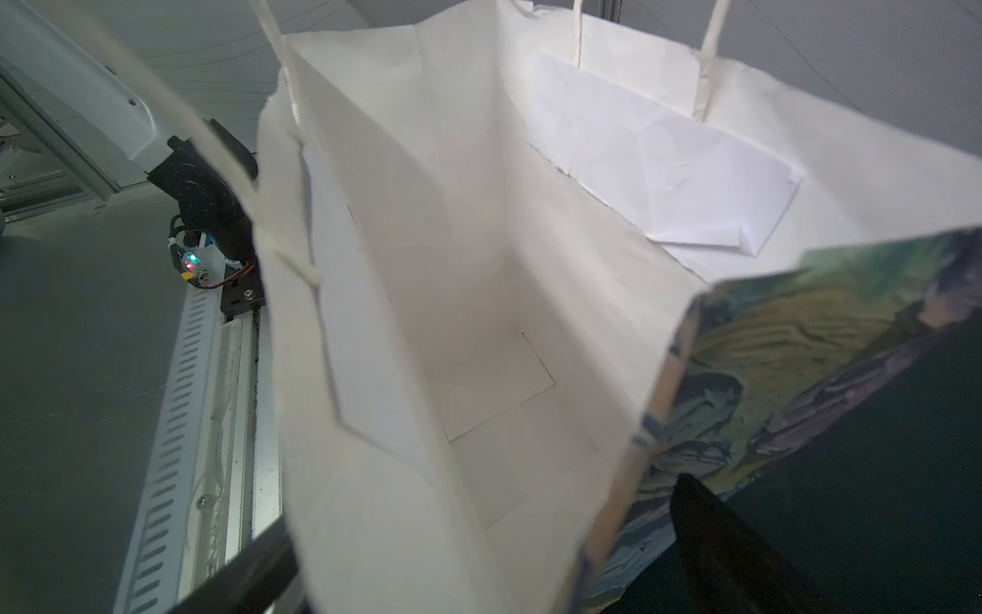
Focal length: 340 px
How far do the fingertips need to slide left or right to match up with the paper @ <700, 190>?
The horizontal offset in the image from the tool tip to the paper @ <700, 190> is 2.8 inches to the right.
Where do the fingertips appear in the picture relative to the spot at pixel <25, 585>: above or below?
In the picture, the fingertips are above the spot at pixel <25, 585>.
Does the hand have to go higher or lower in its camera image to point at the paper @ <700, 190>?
In the gripper's camera frame, the direction toward the paper @ <700, 190> is up.
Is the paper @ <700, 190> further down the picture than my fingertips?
No.
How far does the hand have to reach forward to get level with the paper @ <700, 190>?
The approach depth from the fingertips to the paper @ <700, 190> is about 2.7 inches.
